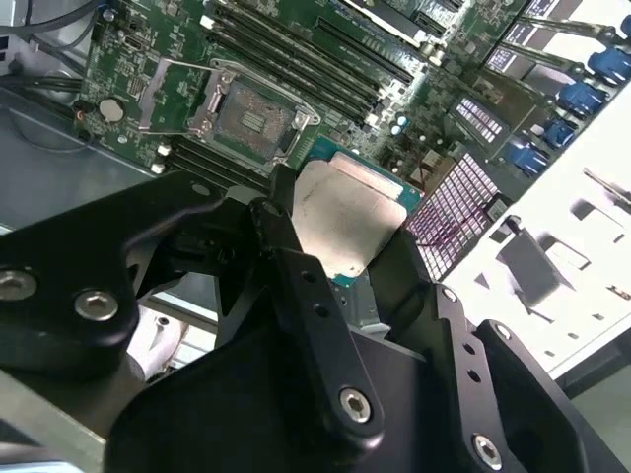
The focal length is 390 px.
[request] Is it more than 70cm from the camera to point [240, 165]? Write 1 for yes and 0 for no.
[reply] 0
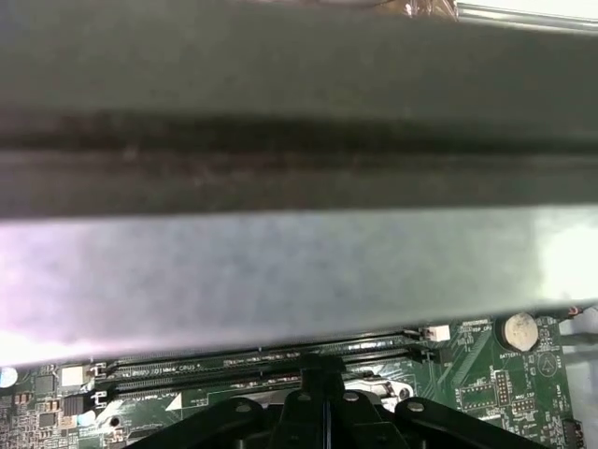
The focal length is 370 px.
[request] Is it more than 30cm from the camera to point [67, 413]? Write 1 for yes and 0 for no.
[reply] 0
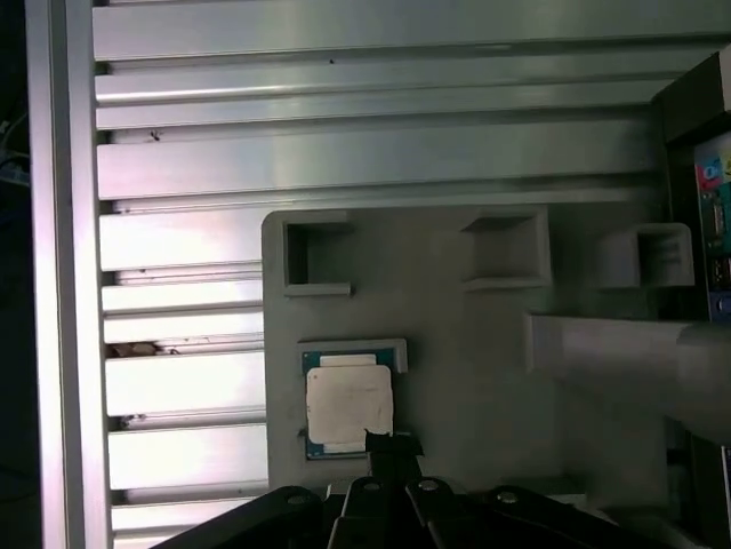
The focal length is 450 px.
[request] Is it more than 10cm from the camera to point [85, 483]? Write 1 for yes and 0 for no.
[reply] 1
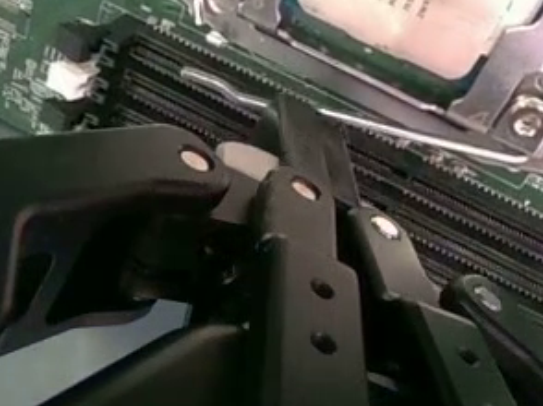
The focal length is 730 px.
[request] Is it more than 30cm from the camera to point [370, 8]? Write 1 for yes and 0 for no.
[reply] 0
